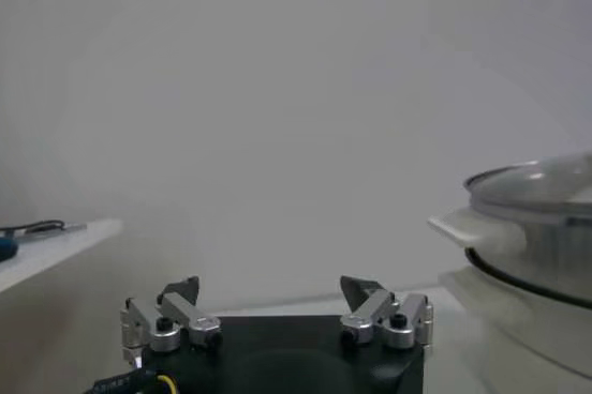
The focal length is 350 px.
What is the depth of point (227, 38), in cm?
60.5
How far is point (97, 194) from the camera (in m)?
0.67
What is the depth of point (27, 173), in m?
0.68
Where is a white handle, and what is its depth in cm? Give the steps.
Position in the image: (483, 232)
Edges: (434, 217), (525, 247)
Apparent size = sqrt((525 - 434)**2 + (247 - 217)**2) = 96 px
Physical size ~ 8.2 cm
Distance = focal length * physical size / apparent size = 350 * 8.2 / 96 = 29.9 cm
